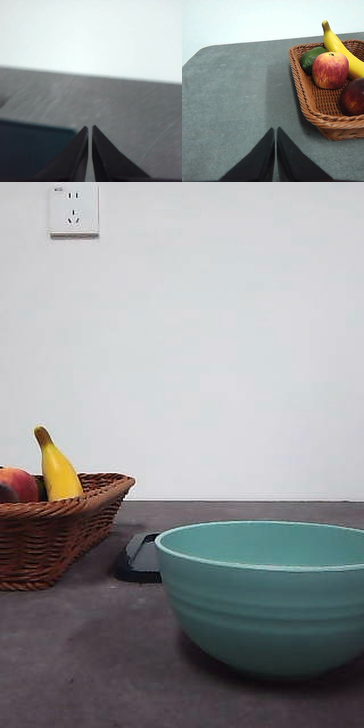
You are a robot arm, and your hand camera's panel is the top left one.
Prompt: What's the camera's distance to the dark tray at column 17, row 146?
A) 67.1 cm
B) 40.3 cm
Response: B

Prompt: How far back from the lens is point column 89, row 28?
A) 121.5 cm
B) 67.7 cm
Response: B

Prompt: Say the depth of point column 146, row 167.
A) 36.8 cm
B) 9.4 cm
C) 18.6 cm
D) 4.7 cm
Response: A

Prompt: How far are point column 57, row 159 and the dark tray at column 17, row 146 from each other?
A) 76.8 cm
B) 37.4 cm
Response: B

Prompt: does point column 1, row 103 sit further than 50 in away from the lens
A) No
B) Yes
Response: A

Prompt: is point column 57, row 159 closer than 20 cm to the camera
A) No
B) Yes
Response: B

